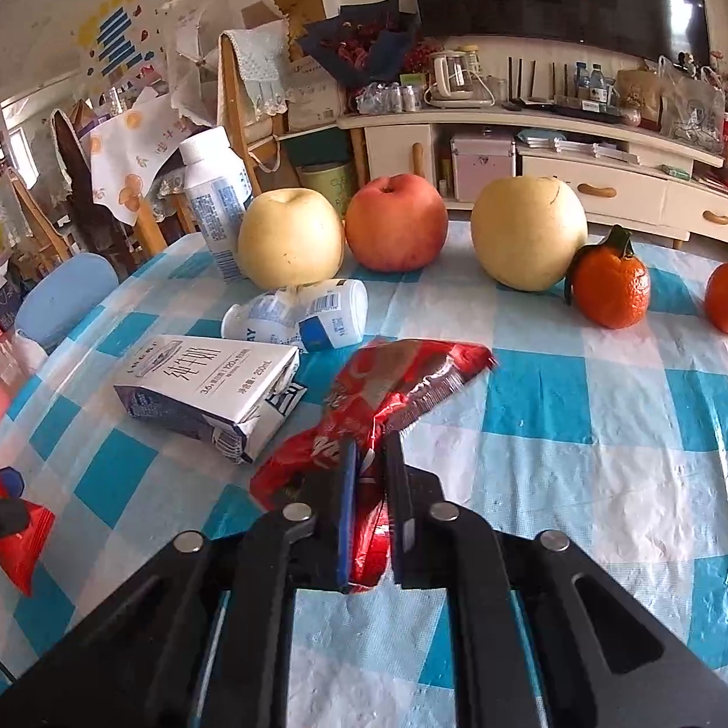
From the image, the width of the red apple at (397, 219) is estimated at 7 centimetres.
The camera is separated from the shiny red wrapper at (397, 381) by 14 centimetres.
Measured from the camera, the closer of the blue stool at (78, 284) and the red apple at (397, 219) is the red apple.
